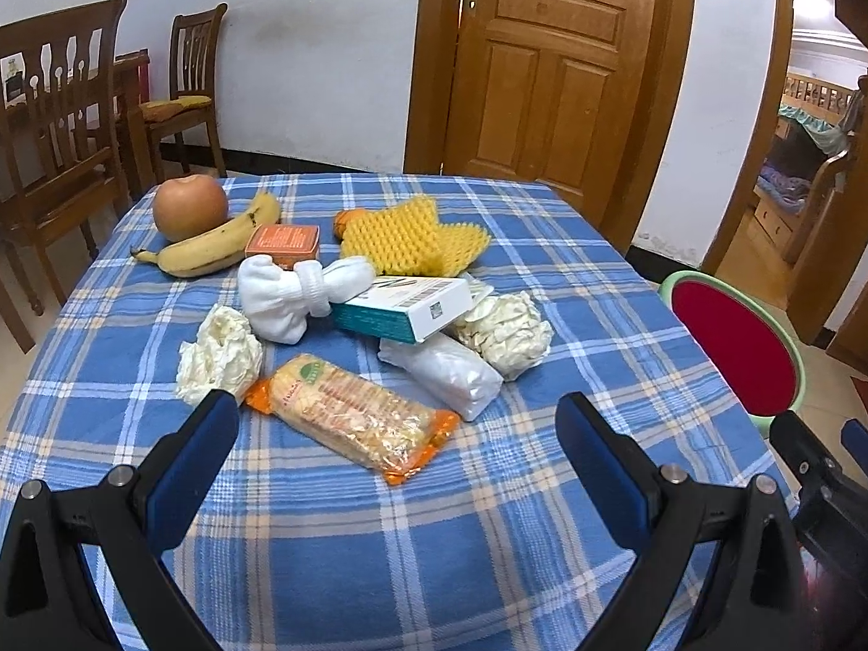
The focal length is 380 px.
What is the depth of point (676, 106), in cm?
95.2
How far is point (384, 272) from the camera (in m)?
0.273
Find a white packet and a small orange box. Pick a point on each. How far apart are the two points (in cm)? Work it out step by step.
White packet: at (442, 365), depth ≈ 20.1 cm
Small orange box: at (288, 242), depth ≈ 25.6 cm
Gap across the image ≈ 12.5 cm
Depth gap = 25.6 − 20.1 = 5.5 cm
Straight-line distance = √(gap across the image² + depth gap²) = √(12.5² + 5.5²) = 13.7 cm
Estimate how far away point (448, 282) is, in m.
0.218
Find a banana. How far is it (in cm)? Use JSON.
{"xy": [219, 248], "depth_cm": 27.8}
